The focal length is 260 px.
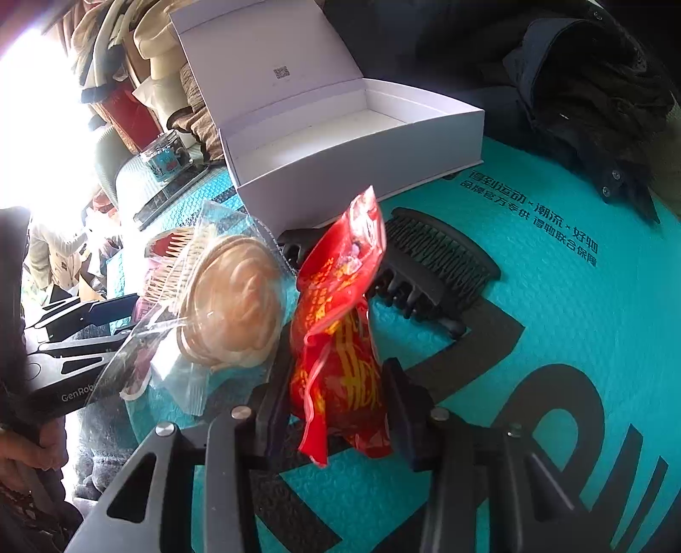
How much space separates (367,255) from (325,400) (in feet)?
0.17

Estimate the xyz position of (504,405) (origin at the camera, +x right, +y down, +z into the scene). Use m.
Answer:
(0.085, 0.057, 0.106)

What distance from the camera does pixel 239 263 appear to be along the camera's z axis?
0.10 m

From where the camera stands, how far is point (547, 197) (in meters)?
0.17

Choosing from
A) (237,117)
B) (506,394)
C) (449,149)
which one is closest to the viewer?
(506,394)

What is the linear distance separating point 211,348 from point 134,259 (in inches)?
9.18

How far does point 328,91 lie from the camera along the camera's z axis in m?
0.29

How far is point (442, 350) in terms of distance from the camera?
130 millimetres

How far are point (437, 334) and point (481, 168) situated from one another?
0.602 ft

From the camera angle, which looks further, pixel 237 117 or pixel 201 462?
pixel 237 117

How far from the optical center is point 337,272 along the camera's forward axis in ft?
0.33

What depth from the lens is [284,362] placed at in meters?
0.10

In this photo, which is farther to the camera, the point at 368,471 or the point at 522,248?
the point at 522,248

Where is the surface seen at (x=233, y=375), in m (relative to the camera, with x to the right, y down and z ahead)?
(-0.062, 0.048, 0.141)

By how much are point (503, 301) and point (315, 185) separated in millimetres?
142

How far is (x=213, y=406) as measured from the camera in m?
0.13

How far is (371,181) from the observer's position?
18.1 centimetres

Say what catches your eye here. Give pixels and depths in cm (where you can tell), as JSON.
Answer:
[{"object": "teal bubble mailer", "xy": [553, 319], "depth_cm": 12.1}, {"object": "dark jacket", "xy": [575, 94]}, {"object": "red snack packet", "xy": [341, 340], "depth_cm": 9.1}, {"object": "cream cord coil", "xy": [234, 302]}]
